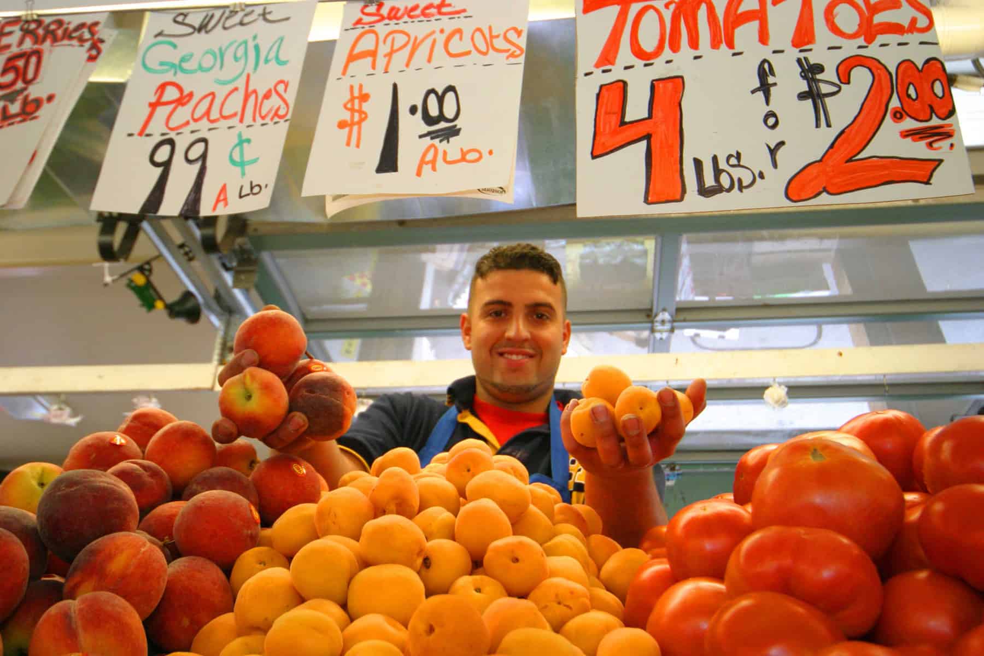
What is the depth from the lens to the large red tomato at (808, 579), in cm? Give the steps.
Edges: (733, 552), (882, 605)
Actual size parallel to the image plane ≈ 14.0 cm
Apparent size = √((882 − 733)² + (605 − 552)²) = 158 px
Focal length ≈ 690 px
Distance from the camera = focal length × actual size / apparent size = 690 × 14.0 / 158 = 61.1 cm
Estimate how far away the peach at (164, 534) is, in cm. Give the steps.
Edges: (170, 501), (170, 561)
Actual size parallel to the image plane ≈ 7.5 cm
Apparent size = 561 − 501 = 60 px
Distance from the camera = focal length × actual size / apparent size = 690 × 7.5 / 60 = 86.2 cm
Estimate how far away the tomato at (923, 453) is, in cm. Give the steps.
Edges: (936, 426), (922, 491)
Actual size parallel to the image plane ≈ 7.5 cm
Apparent size = √((936 − 922)² + (491 − 426)²) = 66 px
Distance from the camera = focal length × actual size / apparent size = 690 × 7.5 / 66 = 78.4 cm
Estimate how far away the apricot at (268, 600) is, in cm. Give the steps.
Edges: (235, 623), (292, 577)
Actual size parallel to the image plane ≈ 7.9 cm
Apparent size = √((292 − 235)² + (623 − 577)²) = 73 px
Distance from the camera = focal length × actual size / apparent size = 690 × 7.9 / 73 = 74.7 cm
